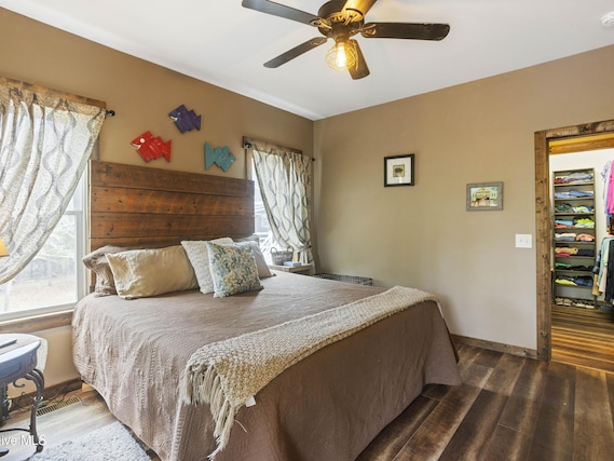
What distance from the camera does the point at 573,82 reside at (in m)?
3.02

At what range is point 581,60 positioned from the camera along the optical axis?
2.98m

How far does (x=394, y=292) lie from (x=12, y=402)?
2796 mm

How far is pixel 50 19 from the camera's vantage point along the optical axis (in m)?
2.30

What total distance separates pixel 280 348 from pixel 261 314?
0.55 metres

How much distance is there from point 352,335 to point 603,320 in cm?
450

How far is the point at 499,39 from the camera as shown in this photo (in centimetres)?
272

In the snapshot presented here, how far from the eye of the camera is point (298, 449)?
1.36 m

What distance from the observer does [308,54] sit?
2.92 metres

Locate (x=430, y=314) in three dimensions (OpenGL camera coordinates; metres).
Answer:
(0.90, -0.62, -2.44)

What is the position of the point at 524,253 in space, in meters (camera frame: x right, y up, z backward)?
(2.10, -0.22, -3.25)

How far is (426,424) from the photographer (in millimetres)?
2100

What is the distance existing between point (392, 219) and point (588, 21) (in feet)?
7.71

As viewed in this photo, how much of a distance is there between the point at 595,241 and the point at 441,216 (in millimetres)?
3176

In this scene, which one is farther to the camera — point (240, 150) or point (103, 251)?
point (240, 150)

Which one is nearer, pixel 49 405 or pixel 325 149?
pixel 49 405

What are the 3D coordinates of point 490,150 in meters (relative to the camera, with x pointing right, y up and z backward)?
(1.87, 0.82, -3.42)

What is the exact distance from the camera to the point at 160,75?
118 inches

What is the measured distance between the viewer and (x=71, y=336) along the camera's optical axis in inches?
96.3

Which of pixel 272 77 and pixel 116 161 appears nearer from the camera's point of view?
pixel 116 161

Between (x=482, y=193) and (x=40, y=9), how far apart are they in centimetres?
404

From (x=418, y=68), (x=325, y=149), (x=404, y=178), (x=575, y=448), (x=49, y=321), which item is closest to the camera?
(x=575, y=448)

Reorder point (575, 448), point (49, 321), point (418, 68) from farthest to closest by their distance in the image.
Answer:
1. point (418, 68)
2. point (49, 321)
3. point (575, 448)
